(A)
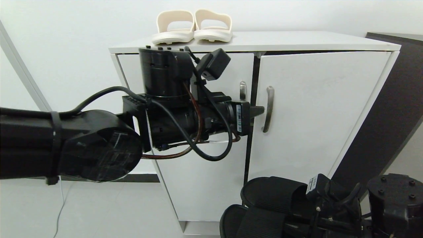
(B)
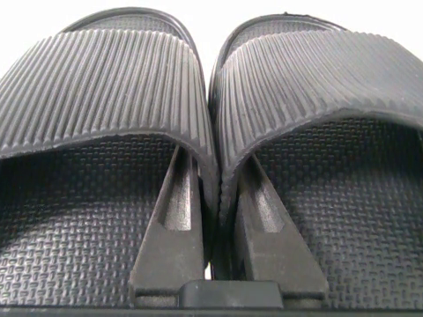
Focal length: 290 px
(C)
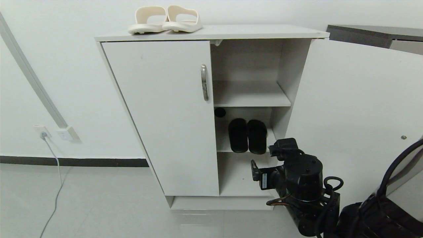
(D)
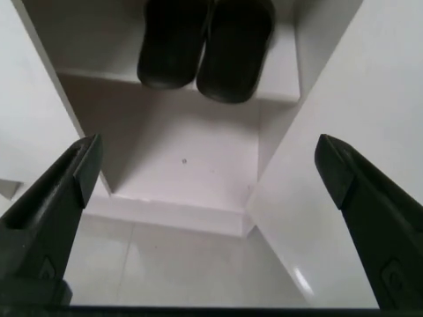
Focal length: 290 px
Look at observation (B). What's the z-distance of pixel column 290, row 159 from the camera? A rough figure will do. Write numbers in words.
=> twelve centimetres
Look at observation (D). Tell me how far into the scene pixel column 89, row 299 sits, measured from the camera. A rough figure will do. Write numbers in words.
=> forty-seven centimetres
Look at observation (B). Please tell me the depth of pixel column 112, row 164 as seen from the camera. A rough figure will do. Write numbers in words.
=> eleven centimetres
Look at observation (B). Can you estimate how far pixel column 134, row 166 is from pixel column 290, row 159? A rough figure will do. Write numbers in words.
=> six centimetres
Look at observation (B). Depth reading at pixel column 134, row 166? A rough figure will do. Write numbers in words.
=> eleven centimetres
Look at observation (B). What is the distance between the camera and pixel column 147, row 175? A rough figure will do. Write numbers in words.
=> eleven centimetres
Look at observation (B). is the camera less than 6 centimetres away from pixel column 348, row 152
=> no
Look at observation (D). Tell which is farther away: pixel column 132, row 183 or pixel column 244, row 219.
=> pixel column 244, row 219
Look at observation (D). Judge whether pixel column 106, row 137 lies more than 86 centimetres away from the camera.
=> no
